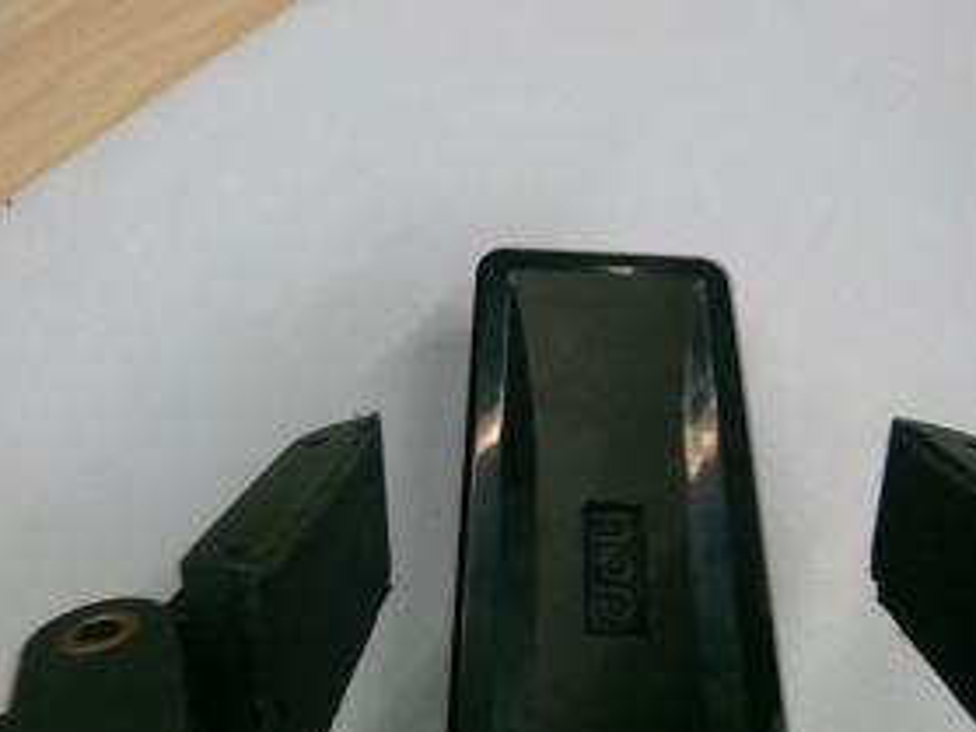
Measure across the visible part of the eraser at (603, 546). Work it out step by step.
Real span ≈ 4.1 cm
Edge pixels: (463, 546), (760, 546)
Span in pixels = 760 − 463 = 297 px
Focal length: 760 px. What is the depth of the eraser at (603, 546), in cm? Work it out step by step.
Depth = focal length × real span ÷ span in pixels = 760 × 4.1 ÷ 297 = 10.5 cm
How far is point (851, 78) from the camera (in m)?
0.221
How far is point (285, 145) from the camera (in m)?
0.191
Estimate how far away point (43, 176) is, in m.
0.181
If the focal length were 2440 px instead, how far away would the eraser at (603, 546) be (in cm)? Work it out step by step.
Depth = focal length × real span ÷ span in pixels = 2440 × 4.1 ÷ 297 = 33.7 cm
